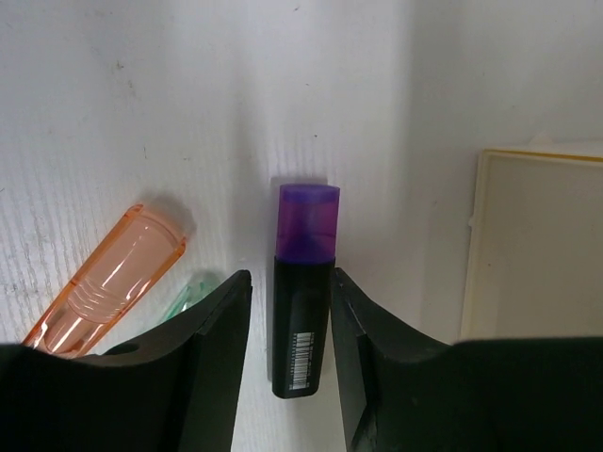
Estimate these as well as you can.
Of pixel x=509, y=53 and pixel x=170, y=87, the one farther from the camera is pixel x=509, y=53.
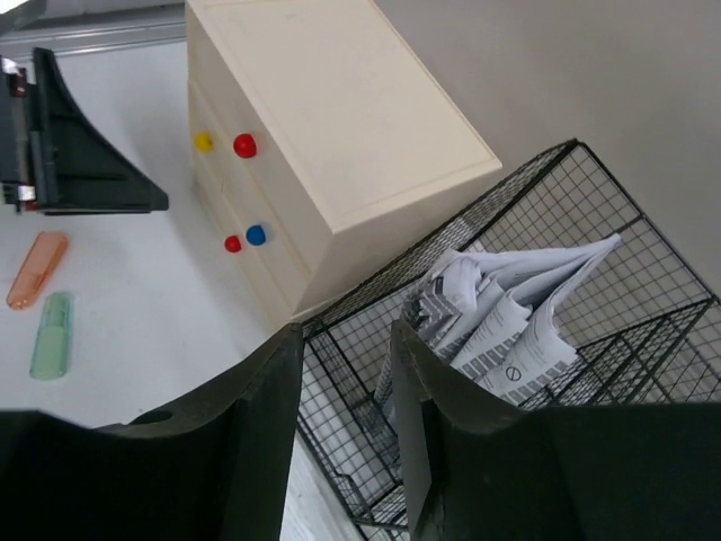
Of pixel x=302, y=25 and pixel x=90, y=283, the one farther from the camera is pixel x=90, y=283.
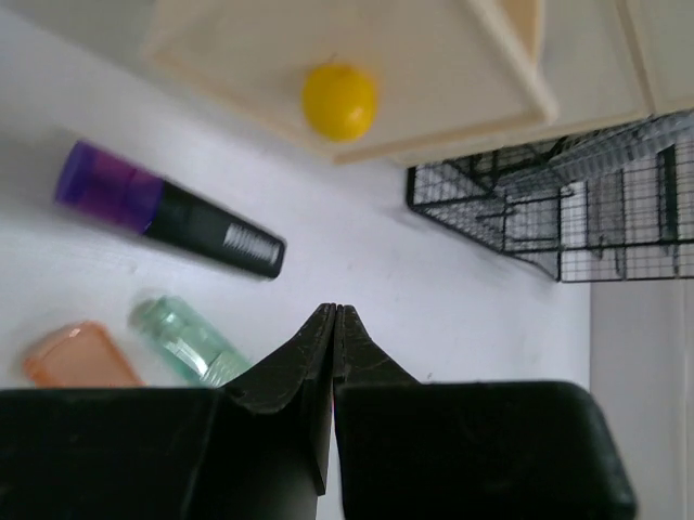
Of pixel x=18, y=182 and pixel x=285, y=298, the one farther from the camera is pixel x=285, y=298.
